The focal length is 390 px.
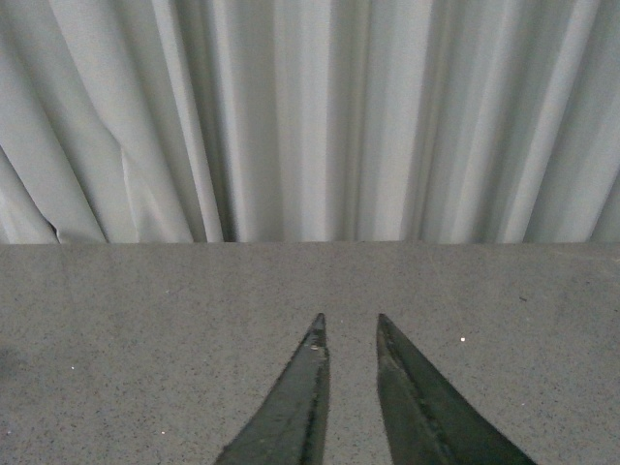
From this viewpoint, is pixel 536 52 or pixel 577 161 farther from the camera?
pixel 577 161

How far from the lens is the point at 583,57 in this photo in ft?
1.810

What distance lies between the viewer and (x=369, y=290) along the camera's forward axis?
0.557 metres

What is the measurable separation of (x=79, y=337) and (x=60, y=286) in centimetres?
13.3

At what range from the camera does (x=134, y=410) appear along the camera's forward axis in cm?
39.1

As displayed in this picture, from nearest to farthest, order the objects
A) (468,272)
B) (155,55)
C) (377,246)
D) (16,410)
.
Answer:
(16,410)
(155,55)
(468,272)
(377,246)

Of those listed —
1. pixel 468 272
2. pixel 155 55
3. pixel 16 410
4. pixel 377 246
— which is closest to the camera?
pixel 16 410

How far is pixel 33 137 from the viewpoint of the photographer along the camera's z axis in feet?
1.795

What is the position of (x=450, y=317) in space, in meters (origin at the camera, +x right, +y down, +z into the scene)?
(0.186, 0.106, 0.508)

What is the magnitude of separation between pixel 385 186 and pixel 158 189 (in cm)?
36.9

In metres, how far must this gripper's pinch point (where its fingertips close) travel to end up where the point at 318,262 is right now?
0.521

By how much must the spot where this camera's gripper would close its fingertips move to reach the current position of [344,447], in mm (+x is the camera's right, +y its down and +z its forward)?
(24, 173, 257)

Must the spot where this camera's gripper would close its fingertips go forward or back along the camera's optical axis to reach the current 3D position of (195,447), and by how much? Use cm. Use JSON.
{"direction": "forward", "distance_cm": 25.8}

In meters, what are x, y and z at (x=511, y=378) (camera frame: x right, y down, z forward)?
(0.223, 0.156, 0.422)

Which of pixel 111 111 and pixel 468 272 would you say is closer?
pixel 111 111

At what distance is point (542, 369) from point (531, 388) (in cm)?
3.7

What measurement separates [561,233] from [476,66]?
1.156 ft

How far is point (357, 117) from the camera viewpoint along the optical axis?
2.038 feet

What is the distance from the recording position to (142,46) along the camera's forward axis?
526mm

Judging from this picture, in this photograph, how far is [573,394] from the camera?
404mm

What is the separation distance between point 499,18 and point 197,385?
590mm

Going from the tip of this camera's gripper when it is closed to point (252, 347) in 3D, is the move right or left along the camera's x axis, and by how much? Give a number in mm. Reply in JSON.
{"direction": "left", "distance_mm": 78}

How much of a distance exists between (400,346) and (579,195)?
2.338 feet

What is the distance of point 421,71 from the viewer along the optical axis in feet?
1.744

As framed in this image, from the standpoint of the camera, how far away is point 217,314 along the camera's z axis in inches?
20.23

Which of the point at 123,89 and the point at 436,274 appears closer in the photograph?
the point at 123,89

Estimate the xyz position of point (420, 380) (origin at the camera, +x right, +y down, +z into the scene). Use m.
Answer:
(0.021, 0.028, 0.074)
